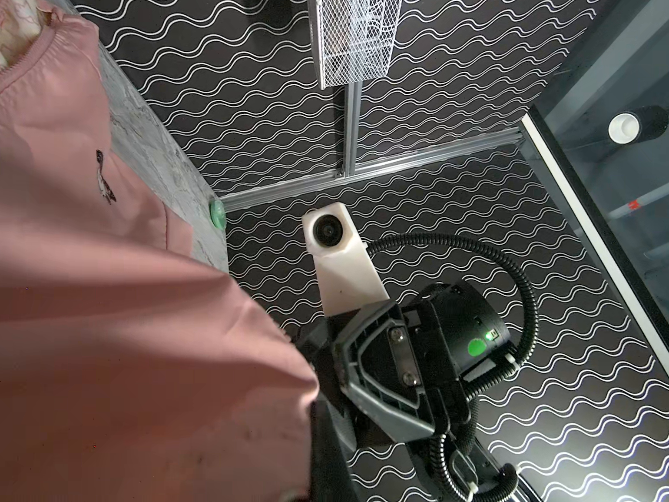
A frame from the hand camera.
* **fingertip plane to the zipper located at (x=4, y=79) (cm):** 17.5
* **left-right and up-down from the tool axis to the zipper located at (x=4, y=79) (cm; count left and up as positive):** 22.1, 8.6
